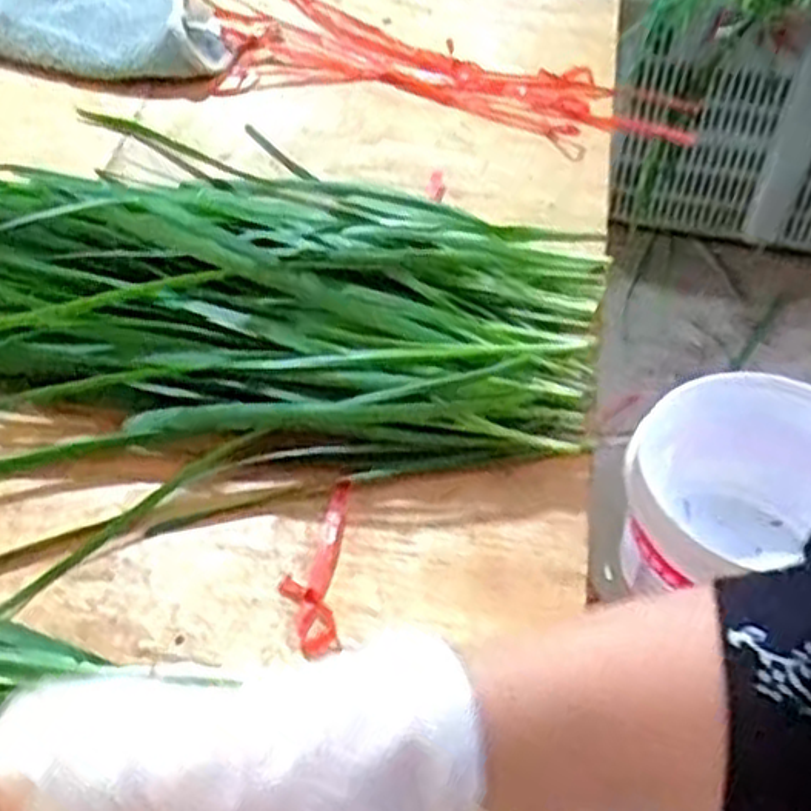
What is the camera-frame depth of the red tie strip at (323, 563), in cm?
45.3
